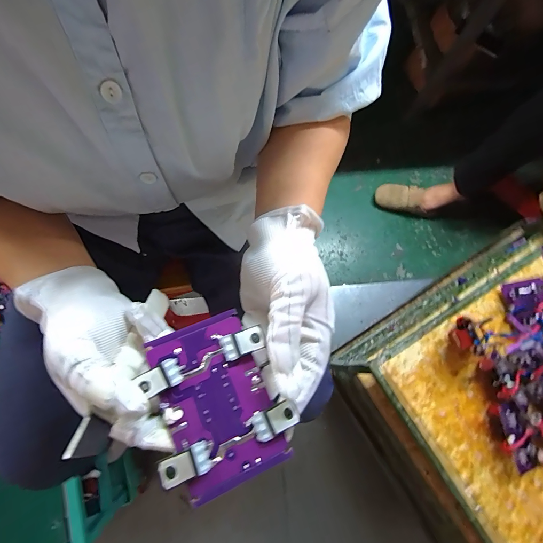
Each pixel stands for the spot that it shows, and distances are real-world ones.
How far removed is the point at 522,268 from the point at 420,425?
1.229ft

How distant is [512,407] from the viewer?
1.704ft

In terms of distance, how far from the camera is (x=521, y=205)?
1133mm

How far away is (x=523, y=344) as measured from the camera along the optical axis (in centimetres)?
49.8

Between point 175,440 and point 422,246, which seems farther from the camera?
point 422,246

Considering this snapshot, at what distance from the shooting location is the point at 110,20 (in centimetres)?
16.6

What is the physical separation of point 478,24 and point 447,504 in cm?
135.2

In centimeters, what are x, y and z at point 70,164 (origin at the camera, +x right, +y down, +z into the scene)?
(-15.0, -8.0, 21.5)

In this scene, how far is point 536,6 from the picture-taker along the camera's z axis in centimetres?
121.6

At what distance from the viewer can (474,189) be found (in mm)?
1256

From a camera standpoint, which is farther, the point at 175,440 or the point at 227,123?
the point at 227,123

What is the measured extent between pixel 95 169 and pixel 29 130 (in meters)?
0.04

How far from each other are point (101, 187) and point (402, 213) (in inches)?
45.27

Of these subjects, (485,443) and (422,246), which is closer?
(485,443)

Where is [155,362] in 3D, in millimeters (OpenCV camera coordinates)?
(-74, 58, 185)

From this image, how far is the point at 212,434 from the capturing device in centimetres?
18.1

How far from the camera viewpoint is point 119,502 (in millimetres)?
691

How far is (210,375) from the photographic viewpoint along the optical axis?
191 mm

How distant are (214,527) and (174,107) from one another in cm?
115.1

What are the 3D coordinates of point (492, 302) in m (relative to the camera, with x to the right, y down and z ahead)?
(0.406, 0.059, 0.598)

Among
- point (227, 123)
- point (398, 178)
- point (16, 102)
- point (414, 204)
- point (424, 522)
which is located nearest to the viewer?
point (16, 102)

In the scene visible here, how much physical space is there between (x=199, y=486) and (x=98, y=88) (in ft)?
0.82

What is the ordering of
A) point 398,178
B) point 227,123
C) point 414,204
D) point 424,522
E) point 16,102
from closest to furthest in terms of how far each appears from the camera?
1. point 16,102
2. point 227,123
3. point 424,522
4. point 414,204
5. point 398,178
